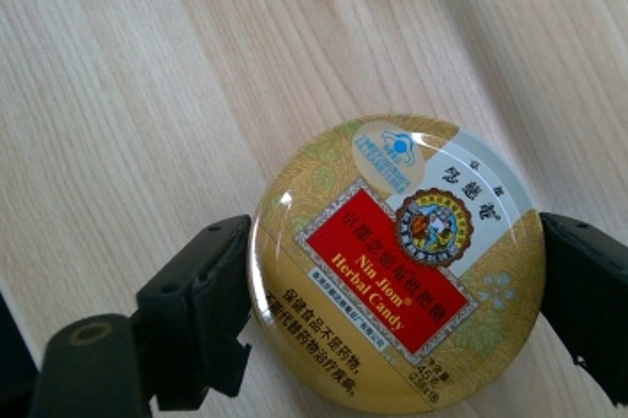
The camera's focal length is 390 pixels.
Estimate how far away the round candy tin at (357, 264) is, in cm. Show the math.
Real size ≈ 6.3 cm
Endpoints: (250, 264), (543, 264)
Apparent size = 543 - 250 = 293 px
Depth = focal length * real size / apparent size = 390 * 6.3 / 293 = 8.4 cm
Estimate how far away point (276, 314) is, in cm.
8.1
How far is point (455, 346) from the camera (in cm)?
8.1
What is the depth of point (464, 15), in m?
0.113
